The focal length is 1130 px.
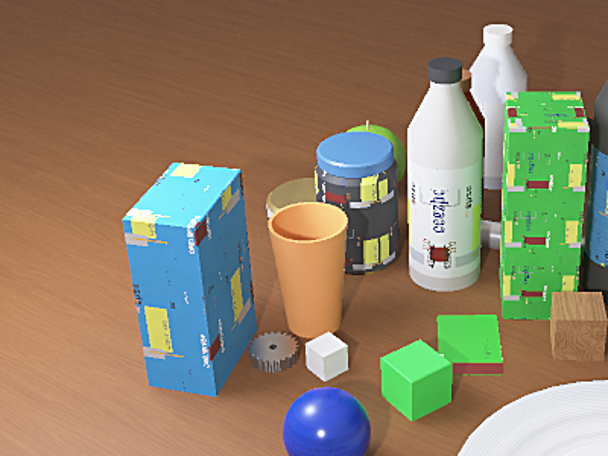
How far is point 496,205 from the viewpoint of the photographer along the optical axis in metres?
1.192

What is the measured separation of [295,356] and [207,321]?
0.107m

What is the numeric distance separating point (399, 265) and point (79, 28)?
0.833 metres

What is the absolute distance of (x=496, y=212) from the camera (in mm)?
1181

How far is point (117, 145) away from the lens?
1.370m

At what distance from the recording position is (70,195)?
1268 millimetres

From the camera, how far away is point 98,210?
1.234 metres

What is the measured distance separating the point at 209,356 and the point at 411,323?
0.654ft

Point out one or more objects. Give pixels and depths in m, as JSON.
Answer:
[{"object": "cube", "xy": [417, 380], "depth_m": 0.887}, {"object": "box", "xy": [541, 199], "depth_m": 0.948}, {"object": "gear", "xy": [274, 351], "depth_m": 0.978}, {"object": "ball", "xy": [327, 432], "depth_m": 0.818}]

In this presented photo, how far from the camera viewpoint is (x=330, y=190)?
1.049m

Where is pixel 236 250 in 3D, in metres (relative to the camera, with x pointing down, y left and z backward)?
(0.018, 0.057, -0.951)

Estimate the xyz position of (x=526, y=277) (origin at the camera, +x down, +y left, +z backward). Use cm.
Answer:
(4.4, -19.6, -99.0)

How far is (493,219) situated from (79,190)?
0.462m

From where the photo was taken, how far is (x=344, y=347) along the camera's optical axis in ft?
3.129

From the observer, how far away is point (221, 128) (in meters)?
1.394
